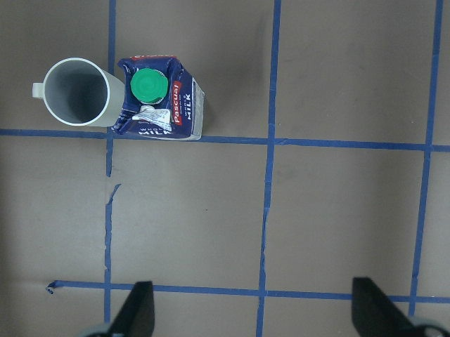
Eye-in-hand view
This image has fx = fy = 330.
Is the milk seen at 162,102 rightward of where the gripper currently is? no
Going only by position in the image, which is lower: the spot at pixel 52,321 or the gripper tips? the spot at pixel 52,321
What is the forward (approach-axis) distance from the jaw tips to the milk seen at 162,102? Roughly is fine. 16 centimetres
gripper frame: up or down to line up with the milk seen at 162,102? up
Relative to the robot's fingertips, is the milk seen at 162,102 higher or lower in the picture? higher
